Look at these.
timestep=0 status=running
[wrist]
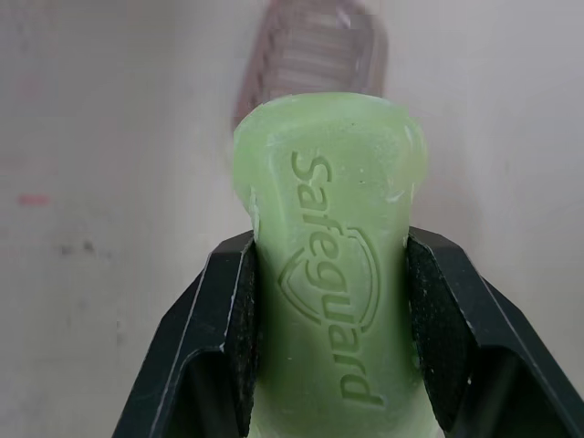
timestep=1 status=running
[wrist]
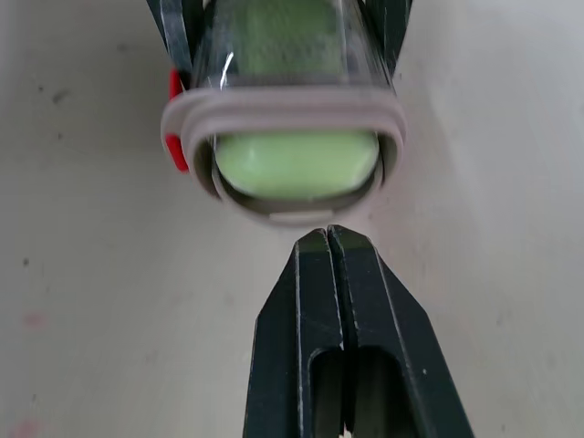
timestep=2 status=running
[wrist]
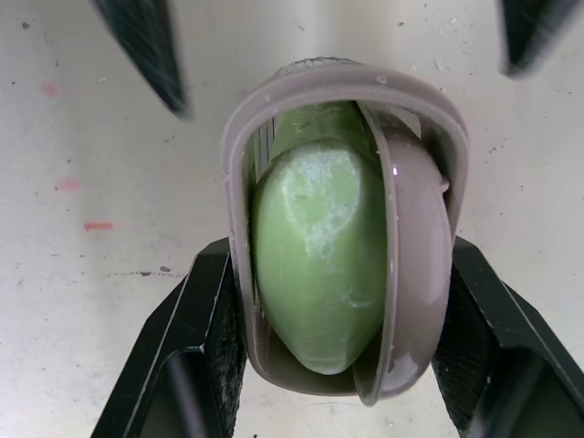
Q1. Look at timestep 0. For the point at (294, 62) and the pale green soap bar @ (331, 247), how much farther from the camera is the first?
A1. About 0.090 metres further away.

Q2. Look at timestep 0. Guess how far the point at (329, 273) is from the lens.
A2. 0.079 metres from the camera.

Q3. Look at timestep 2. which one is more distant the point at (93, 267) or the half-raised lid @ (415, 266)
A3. It's the point at (93, 267).

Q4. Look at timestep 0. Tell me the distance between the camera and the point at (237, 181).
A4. 0.092 metres.

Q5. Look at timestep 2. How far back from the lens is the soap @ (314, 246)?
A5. Somewhere near 0.058 metres.

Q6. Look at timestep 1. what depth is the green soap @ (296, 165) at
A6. Roughly 0.091 metres.

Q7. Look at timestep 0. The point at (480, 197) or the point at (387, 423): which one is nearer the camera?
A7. The point at (387, 423) sits closer.

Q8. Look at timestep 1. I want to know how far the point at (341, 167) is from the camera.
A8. Around 0.092 metres.

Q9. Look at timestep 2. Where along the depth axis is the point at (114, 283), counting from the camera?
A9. Its depth is about 0.145 metres.

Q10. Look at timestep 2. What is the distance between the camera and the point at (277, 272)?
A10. 0.062 metres, roughly.

